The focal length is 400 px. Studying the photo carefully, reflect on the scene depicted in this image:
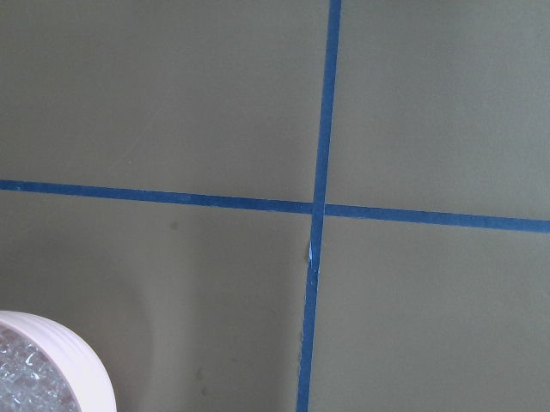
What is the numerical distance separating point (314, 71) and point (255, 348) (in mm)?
250

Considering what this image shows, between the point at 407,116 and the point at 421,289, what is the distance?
0.147 meters

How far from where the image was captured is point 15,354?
330 millimetres

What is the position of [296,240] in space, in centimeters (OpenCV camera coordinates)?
(1.8, 3.2, 34.8)

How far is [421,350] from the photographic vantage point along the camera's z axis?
332 millimetres

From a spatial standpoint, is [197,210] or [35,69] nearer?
[197,210]

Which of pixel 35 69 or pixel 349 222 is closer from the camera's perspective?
pixel 349 222

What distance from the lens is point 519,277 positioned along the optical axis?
324 mm

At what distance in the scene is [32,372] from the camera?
0.323 metres

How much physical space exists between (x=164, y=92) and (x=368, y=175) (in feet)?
0.657

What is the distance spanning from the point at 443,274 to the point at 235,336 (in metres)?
0.185

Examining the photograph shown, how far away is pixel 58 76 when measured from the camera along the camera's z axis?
1.254 ft

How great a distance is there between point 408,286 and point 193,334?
0.193 metres

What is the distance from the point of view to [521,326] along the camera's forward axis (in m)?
0.323

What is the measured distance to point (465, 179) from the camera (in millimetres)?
331

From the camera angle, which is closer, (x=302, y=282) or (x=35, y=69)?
(x=302, y=282)

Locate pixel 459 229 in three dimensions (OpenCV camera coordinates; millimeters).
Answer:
(152, 21, 331)

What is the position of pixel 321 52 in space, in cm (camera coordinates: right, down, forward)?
(4.0, -13.4, 35.0)

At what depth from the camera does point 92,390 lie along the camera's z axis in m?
0.280

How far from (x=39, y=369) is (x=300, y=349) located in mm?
216

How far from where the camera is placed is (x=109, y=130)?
37.4 centimetres
